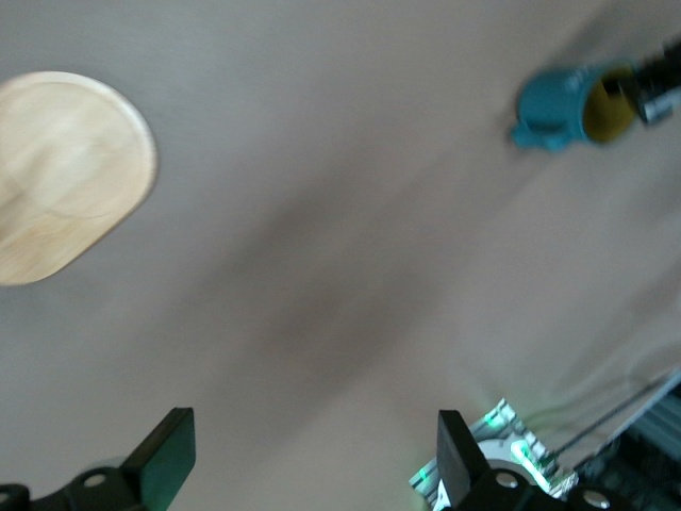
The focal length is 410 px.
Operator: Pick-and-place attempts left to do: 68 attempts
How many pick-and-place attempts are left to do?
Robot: There are 68 attempts left to do.
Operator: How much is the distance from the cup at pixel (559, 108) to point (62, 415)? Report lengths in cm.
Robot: 62
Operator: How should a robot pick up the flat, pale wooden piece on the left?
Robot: Grip it by its edge and keep it level while lifting it off the surface.
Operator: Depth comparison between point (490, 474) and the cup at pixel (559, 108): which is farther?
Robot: cup at pixel (559, 108)
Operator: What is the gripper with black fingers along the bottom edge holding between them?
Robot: Nothing
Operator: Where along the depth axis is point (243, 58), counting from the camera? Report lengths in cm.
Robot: 39
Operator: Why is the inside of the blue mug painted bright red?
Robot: The inside of the mug isn't red; it is yellow.
